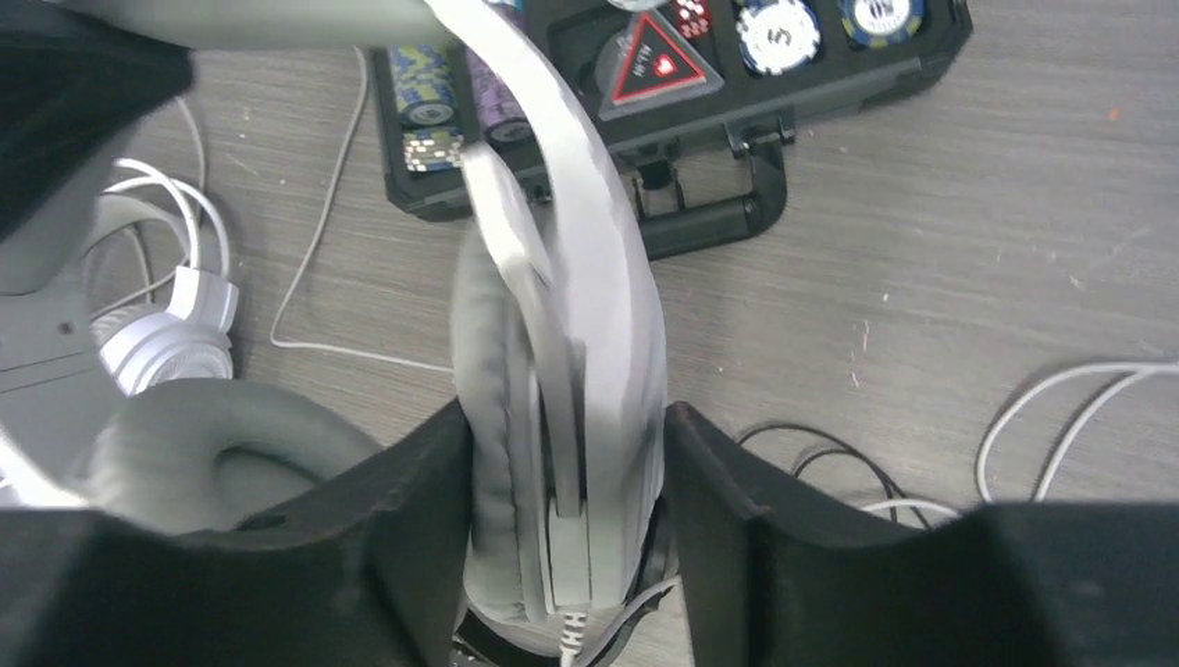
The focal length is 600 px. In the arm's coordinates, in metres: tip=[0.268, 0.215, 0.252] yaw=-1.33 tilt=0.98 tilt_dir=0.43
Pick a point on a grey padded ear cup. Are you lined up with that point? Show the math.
Grey padded ear cup: pixel (484, 353)
Going straight down, the gripper lands at: (569, 413)
Gap right in the picture ≈ -0.007 m
Gap up in the picture ≈ 0.013 m
Picture right, in the arm's axes = (cos(yaw), sin(yaw)) = (cos(-1.33), sin(-1.33)) = (0.238, -0.971)
Picture up, in the arm's axes = (-sin(yaw), cos(yaw)) = (0.971, 0.238)
Move = gap right × picture right + gap up × picture up = -0.007 × (0.238, -0.971) + 0.013 × (0.971, 0.238) = (0.011, 0.010) m
New position = tip + move = (0.268, 0.215) + (0.011, 0.010) = (0.279, 0.225) m
Length of the move = √(0.011² + 0.010²) = 0.015 m
Lined up (within 0.02 m)? 0.015 < 0.02, so yes
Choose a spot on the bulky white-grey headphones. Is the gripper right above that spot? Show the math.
Bulky white-grey headphones: pixel (161, 341)
Going straight down, the gripper lands at: (569, 413)
Gap right in the picture ≈ -0.328 m
Gap up in the picture ≈ 0.036 m
Picture right, in the arm's axes = (cos(yaw), sin(yaw)) = (cos(-1.33), sin(-1.33)) = (0.238, -0.971)
Picture up, in the arm's axes = (-sin(yaw), cos(yaw)) = (0.971, 0.238)
Move = gap right × picture right + gap up × picture up = -0.328 × (0.238, -0.971) + 0.036 × (0.971, 0.238) = (-0.043, 0.327) m
New position = tip + move = (0.268, 0.215) + (-0.043, 0.327) = (0.225, 0.542) m
Length of the move = √((-0.043)² + 0.327²) = 0.330 m
Lined up (within 0.02 m)? 0.330 ≥ 0.02, so no
